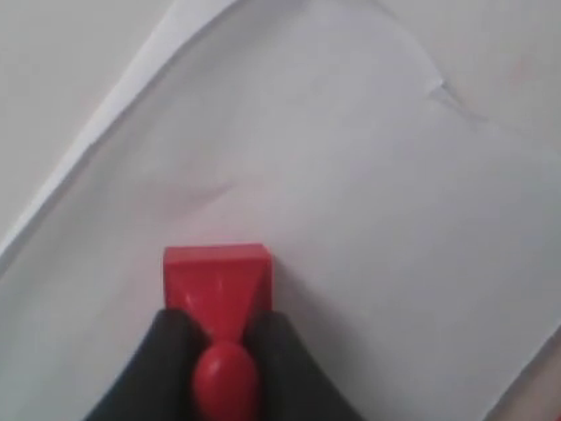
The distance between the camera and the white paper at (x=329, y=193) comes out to five inches.
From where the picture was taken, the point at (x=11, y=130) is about five inches away.
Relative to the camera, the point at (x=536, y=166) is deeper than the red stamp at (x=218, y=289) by one inch.
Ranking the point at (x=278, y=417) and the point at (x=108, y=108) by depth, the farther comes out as the point at (x=108, y=108).
